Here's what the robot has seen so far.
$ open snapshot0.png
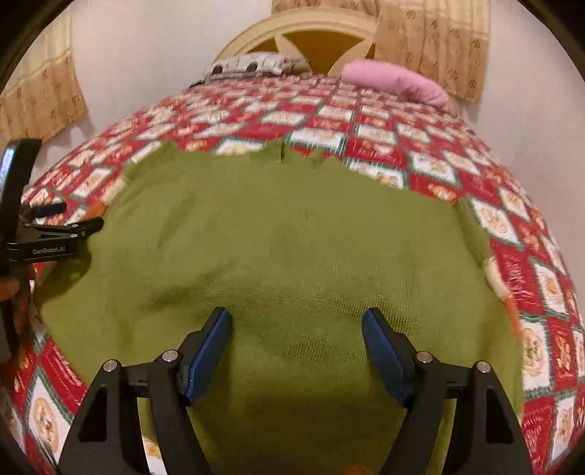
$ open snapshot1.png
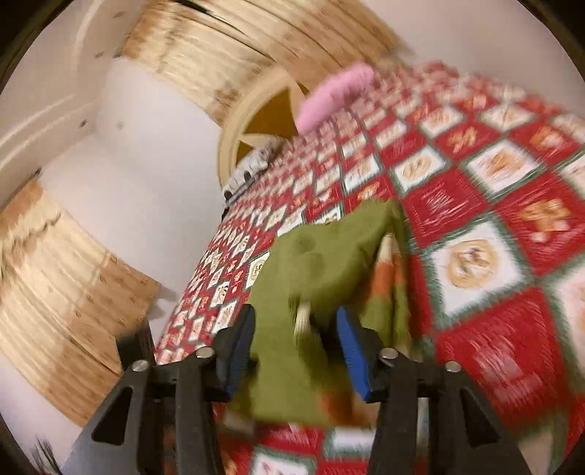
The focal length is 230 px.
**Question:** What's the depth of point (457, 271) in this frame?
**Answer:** 0.153 metres

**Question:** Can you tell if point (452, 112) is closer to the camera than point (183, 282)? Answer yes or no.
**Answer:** Yes

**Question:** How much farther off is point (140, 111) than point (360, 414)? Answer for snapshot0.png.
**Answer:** 0.609 metres

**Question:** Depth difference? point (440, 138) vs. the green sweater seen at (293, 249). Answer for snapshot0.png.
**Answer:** 0.263 metres

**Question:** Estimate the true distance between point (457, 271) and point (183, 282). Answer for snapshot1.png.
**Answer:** 2.185 metres

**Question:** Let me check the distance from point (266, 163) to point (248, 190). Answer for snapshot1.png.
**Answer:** 0.232 metres

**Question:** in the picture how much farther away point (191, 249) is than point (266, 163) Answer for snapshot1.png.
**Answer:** 0.806 metres

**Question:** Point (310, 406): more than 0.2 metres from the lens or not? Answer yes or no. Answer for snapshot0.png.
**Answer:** No

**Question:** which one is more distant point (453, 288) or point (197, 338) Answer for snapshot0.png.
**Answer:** Point (453, 288)

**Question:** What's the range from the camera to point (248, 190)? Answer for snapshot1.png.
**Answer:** 1.486 metres

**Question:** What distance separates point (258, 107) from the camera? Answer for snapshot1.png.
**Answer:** 1.420 metres

